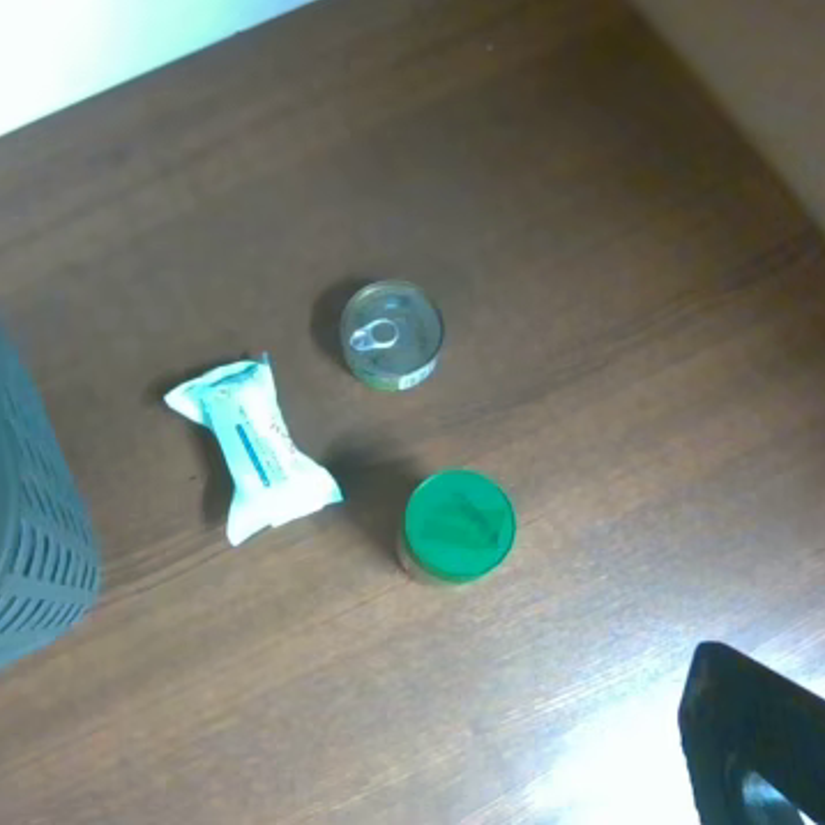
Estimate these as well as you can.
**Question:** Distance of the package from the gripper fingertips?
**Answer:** ~43.5 cm

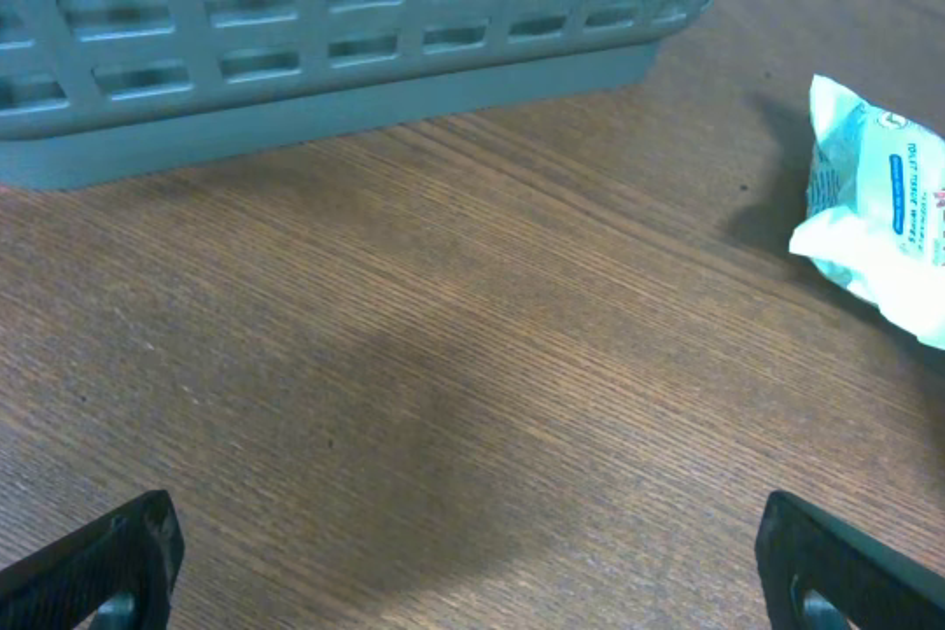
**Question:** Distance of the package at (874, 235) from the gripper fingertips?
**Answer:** ~21.0 cm

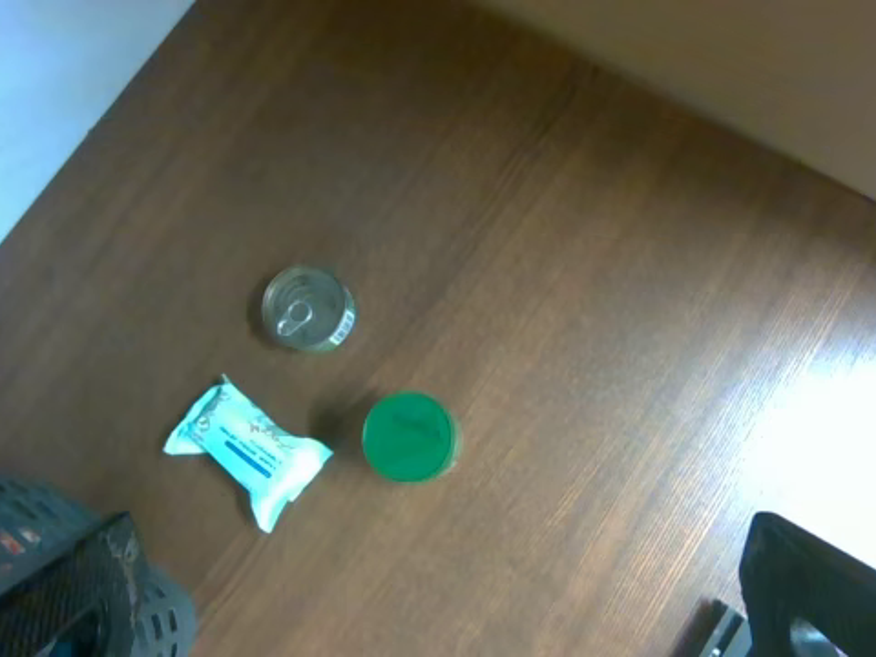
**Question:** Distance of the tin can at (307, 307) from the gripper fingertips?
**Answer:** ~43.8 cm

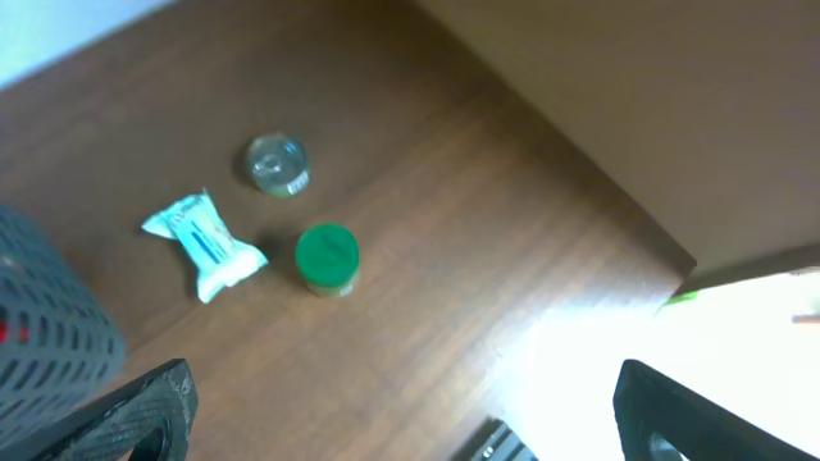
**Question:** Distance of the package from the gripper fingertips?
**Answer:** ~42.3 cm

